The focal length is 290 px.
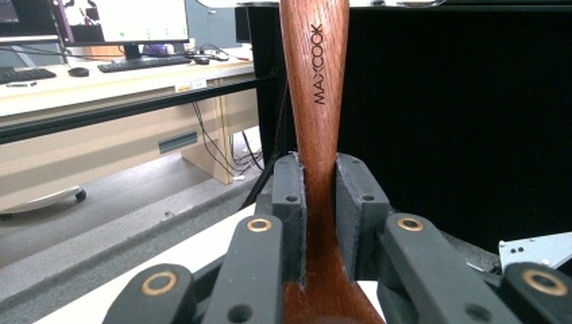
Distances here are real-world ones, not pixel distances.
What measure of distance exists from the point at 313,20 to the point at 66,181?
59.41 inches

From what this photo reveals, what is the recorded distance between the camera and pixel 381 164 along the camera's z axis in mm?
1274

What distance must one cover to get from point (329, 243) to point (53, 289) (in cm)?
153.2

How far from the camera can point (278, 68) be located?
4.639ft

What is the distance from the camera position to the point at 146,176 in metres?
1.968

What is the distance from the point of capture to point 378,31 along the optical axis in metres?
1.065

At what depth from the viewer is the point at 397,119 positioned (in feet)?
3.759

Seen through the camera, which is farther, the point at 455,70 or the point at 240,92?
the point at 240,92

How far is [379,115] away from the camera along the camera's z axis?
3.901ft

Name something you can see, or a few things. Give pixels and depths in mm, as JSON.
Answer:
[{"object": "wooden handle", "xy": [315, 87], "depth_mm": 92}]

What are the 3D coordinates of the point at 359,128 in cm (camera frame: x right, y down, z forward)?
(32.0, -14.6, 128.1)

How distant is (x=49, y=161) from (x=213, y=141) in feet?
2.536

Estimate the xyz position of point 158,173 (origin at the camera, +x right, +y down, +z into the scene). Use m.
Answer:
(-0.876, 0.077, 2.005)

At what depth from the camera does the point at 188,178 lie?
1.941 meters

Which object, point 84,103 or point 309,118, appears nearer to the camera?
point 309,118

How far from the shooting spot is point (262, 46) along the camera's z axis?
135.0 centimetres

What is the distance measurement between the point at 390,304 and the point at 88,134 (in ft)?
4.841

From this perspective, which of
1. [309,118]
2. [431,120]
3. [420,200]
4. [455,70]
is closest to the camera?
[309,118]
